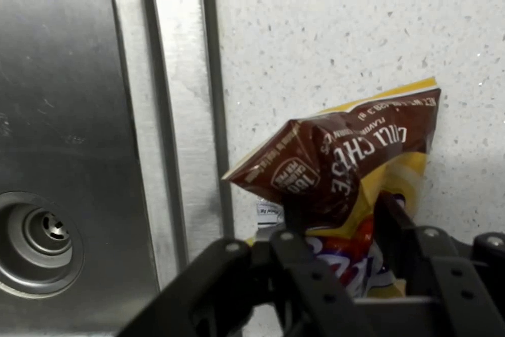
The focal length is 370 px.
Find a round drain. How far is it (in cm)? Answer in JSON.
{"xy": [24, 242], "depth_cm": 39.7}
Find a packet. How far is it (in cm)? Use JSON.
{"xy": [342, 154], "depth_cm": 15.0}
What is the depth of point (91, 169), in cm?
34.3
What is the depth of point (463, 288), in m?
0.089
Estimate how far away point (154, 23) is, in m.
0.188
